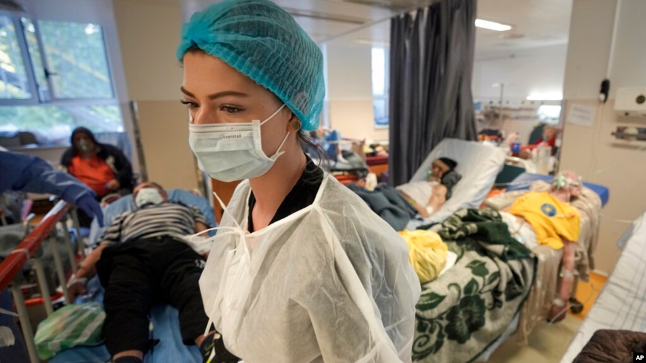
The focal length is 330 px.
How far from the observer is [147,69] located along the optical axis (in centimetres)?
299

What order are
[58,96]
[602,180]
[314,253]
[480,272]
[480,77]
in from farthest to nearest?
[480,77]
[58,96]
[602,180]
[480,272]
[314,253]

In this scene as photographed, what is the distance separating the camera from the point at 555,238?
1942mm

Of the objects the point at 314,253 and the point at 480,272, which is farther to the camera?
the point at 480,272

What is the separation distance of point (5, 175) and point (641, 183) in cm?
395

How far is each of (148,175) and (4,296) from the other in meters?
2.18

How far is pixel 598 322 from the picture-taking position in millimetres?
1565

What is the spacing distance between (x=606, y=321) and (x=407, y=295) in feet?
4.65

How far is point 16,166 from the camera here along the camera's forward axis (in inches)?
65.2

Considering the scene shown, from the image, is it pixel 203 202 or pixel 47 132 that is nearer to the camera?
pixel 203 202

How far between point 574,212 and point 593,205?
31 cm

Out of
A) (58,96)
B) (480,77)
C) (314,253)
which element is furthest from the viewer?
(480,77)

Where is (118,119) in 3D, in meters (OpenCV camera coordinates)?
(-2.91, -0.88, 4.63)

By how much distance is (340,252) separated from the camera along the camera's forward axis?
25.8 inches

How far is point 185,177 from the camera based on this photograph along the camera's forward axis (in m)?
3.31

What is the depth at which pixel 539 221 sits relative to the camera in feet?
6.48

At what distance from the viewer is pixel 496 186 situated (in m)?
2.93

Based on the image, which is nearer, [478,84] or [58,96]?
[58,96]

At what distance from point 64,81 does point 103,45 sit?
679 millimetres

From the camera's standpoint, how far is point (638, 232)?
1.87 m

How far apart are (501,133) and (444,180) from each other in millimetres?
3727

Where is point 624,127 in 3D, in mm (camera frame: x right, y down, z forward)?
(2179, -388, 2357)

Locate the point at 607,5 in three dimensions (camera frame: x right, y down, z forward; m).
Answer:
(2.07, -1.28, 2.37)
